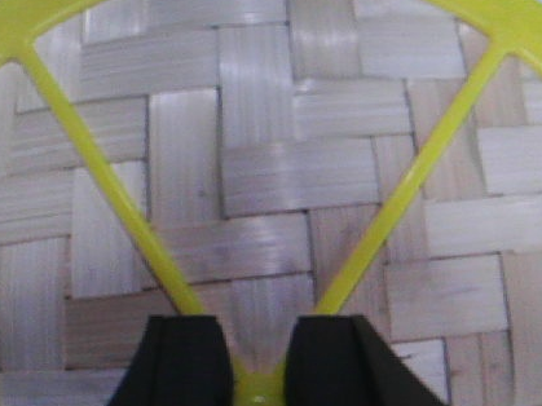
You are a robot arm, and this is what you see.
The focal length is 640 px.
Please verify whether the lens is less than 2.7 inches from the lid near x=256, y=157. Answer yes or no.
No
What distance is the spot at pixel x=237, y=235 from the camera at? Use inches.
5.5 inches
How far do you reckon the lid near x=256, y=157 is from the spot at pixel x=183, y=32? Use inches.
1.4 inches
